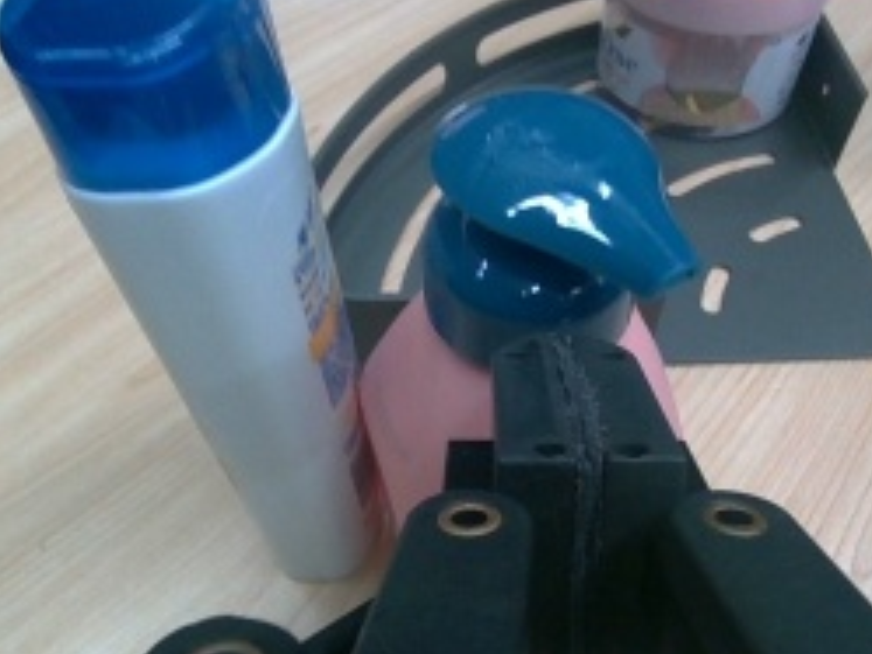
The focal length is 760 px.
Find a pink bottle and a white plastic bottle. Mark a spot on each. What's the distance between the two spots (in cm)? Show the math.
Pink bottle: at (555, 239), depth: about 10.9 cm
White plastic bottle: at (134, 33), depth: about 9.8 cm
Gap across the image: about 6.1 cm
Depth gap = 10.9 - 9.8 = 1.1 cm
Distance = sqrt(gap across the image^2 + depth gap^2) = sqrt(6.1^2 + 1.1^2) = 6.2 cm
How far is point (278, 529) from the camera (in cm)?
19.7
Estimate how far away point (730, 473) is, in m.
0.24
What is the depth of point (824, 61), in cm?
33.0
